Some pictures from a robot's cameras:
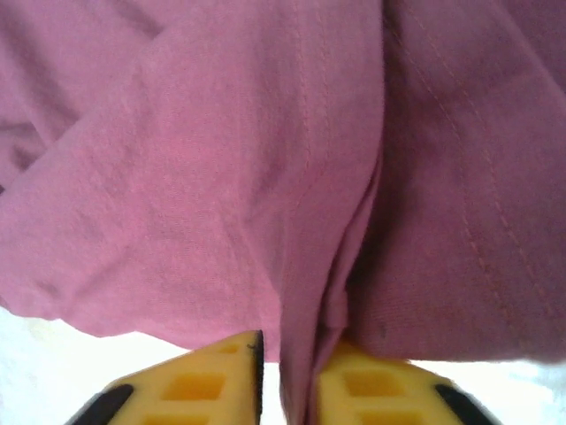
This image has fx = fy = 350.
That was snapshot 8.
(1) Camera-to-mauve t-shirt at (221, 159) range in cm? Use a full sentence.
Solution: The range from the camera to the mauve t-shirt at (221, 159) is 13.4 cm.
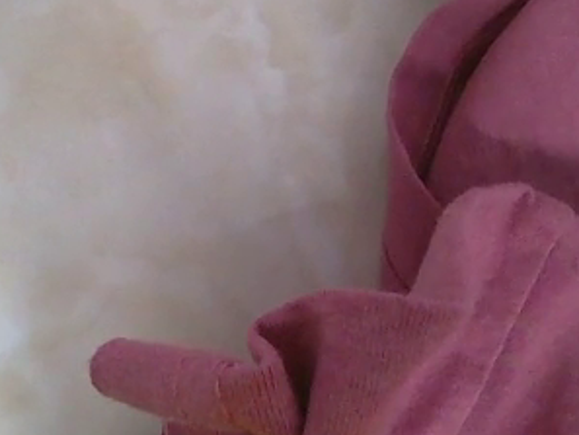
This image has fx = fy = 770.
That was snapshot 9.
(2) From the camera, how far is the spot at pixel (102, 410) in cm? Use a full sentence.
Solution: The range from the camera to the spot at pixel (102, 410) is 15.9 cm.
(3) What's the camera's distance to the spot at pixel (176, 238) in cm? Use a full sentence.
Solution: Relative to the camera, the spot at pixel (176, 238) sits at a depth of 16.4 cm.
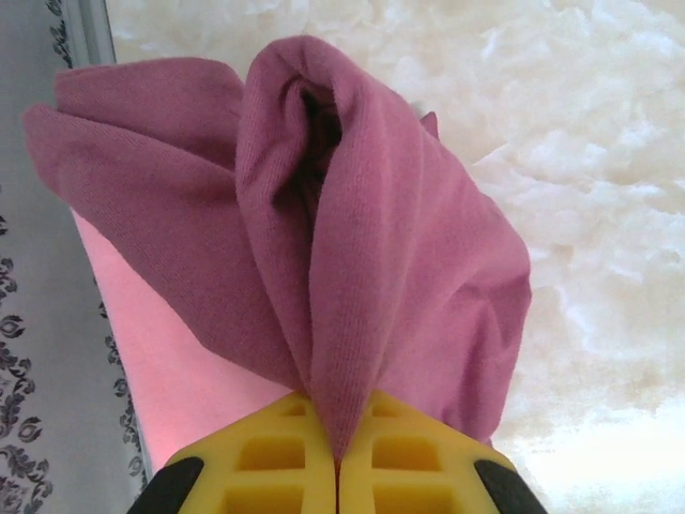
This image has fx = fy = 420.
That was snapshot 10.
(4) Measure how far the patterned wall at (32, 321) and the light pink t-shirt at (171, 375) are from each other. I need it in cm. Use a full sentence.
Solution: The vector from the patterned wall at (32, 321) to the light pink t-shirt at (171, 375) has a length of 9.6 cm.
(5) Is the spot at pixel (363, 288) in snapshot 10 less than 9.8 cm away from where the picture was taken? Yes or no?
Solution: yes
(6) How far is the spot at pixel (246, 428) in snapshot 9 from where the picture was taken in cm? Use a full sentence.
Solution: The distance between the lens and the spot at pixel (246, 428) in snapshot 9 is 9.1 cm.
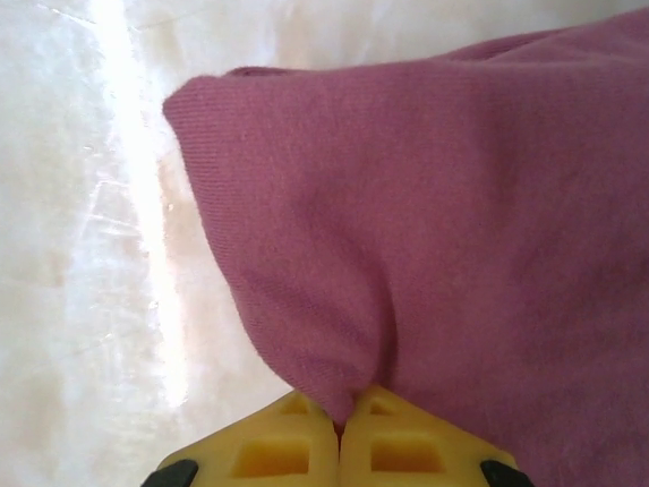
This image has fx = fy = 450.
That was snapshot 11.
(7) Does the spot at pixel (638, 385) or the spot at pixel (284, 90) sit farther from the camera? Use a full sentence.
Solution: Given the spot at pixel (638, 385) and the spot at pixel (284, 90), the farther one from the lens is the spot at pixel (638, 385).
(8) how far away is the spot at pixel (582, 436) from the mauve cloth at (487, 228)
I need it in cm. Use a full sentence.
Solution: Measured point to point, the mauve cloth at (487, 228) and the spot at pixel (582, 436) are 6.5 cm apart.
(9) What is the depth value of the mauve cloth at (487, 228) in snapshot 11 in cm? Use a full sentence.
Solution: The camera sees the mauve cloth at (487, 228) in snapshot 11 at a depth of 9.5 cm.
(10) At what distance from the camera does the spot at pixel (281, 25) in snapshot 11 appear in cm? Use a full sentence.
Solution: Measured from the camera, the spot at pixel (281, 25) in snapshot 11 is 10.4 cm away.
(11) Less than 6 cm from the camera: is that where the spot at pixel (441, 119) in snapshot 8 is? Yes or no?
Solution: no
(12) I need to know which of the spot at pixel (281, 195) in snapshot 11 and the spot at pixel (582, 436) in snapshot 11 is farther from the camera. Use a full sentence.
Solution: From the camera's viewpoint, the farther of the spot at pixel (281, 195) in snapshot 11 and the spot at pixel (582, 436) in snapshot 11 is the spot at pixel (582, 436) in snapshot 11.
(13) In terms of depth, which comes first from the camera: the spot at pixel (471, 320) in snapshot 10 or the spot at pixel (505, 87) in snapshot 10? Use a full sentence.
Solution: In the comparison between the spot at pixel (471, 320) in snapshot 10 and the spot at pixel (505, 87) in snapshot 10, the closer to the camera is the spot at pixel (471, 320) in snapshot 10.
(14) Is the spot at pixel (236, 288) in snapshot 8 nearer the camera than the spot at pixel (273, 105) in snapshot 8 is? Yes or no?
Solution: no
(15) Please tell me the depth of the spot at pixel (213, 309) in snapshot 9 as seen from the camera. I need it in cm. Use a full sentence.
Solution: Seen from the camera, the spot at pixel (213, 309) in snapshot 9 lies at a depth of 16.6 cm.
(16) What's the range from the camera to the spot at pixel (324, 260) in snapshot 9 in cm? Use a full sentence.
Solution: The spot at pixel (324, 260) in snapshot 9 is at a depth of 17.3 cm.
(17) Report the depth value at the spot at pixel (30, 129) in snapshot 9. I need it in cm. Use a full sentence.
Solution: The range from the camera to the spot at pixel (30, 129) in snapshot 9 is 15.5 cm.
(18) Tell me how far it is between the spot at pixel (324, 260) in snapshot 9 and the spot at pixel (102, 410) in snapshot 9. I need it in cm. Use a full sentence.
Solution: The real-world distance between the spot at pixel (324, 260) in snapshot 9 and the spot at pixel (102, 410) in snapshot 9 is approximately 5.7 cm.
